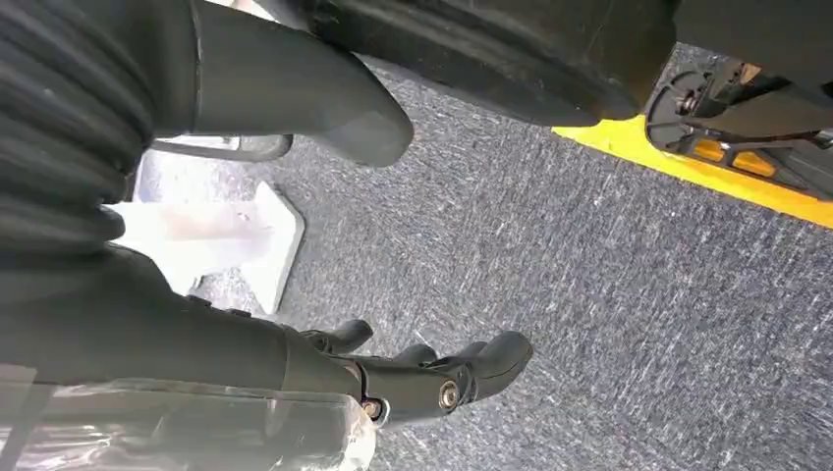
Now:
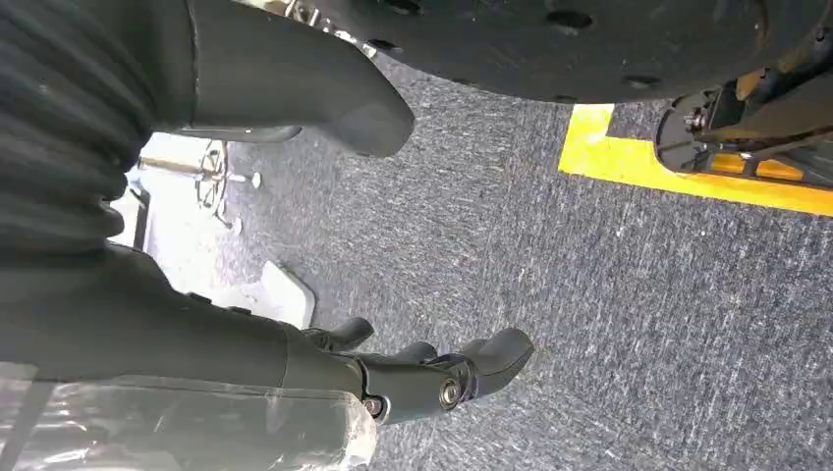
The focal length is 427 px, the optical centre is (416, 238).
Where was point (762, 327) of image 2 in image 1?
[705, 307]
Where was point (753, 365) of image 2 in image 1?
[689, 340]
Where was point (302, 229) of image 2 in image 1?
[298, 153]
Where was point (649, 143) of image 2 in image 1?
[641, 118]
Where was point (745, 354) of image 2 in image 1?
[684, 329]
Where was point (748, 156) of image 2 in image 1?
[726, 147]
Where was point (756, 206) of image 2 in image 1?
[726, 195]
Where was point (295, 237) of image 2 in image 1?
[291, 161]
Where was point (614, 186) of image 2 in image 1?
[601, 156]
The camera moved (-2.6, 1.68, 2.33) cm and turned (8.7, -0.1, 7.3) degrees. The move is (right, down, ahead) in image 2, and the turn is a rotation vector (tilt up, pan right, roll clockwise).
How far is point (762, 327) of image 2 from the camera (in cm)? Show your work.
Same point in image 1: (705, 307)
Lens distortion: small
Corrected for the turn = (705, 307) rotated by (-8.7, 0.1, -7.3) degrees = (726, 336)
Shift in x = 726 - 762 = -36 px
Pixels from centre = 726 - 416 = 310 px
Depth = (focal length * move right - pixels from centre * move ahead) / shift = (427 * (-2.6) - 310 * 2.33) / (-36) = (-1110.2 - 722.3) / (-36) = -1832.5 / (-36) = 50.9 cm
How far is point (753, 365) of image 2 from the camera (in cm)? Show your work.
Same point in image 1: (689, 340)
Lens distortion: small
Corrected for the turn = (689, 340) rotated by (-8.7, 0.1, -7.3) degrees = (717, 374)
Shift in x = 717 - 753 = -36 px
Pixels from centre = 717 - 416 = 301 px
Depth = (focal length * move right - pixels from centre * move ahead) / shift = (427 * (-2.6) - 301 * 2.33) / (-36) = (-1110.2 - 701.33) / (-36) = -1811.53 / (-36) = 50.3 cm
